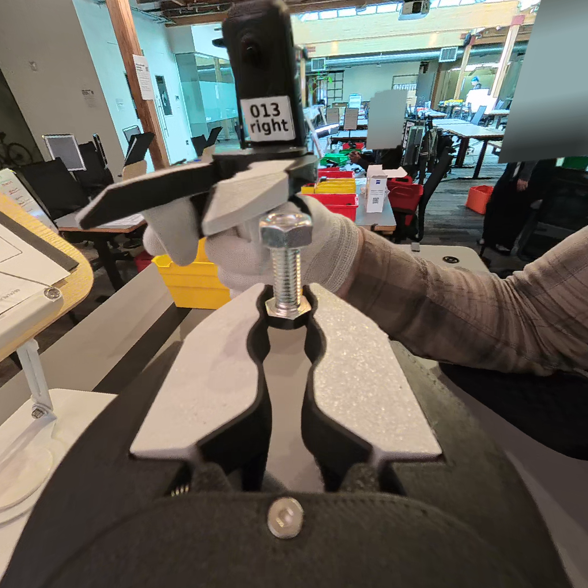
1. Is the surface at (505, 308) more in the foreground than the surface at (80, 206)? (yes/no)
yes
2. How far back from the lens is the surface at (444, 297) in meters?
0.31 m
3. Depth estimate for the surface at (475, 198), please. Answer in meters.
4.28 m
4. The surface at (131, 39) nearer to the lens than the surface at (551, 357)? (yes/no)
no
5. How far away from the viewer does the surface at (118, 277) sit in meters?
2.50 m
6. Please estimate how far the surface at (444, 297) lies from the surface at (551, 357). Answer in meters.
0.15 m
